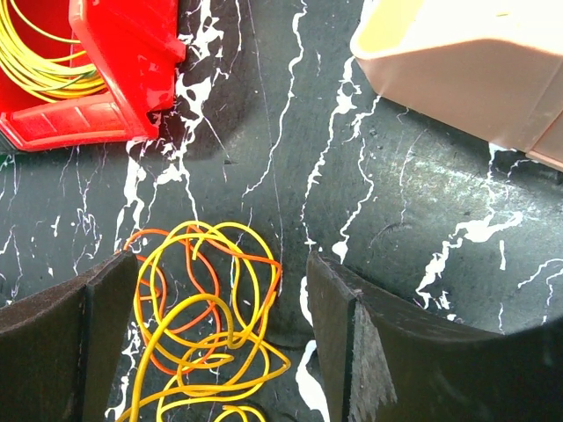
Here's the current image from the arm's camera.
The axial distance from the jaws to the red bin at (120, 53) is 97 mm.
In the left-right direction, the red bin at (120, 53) is displaced from the claw by 49 mm left.
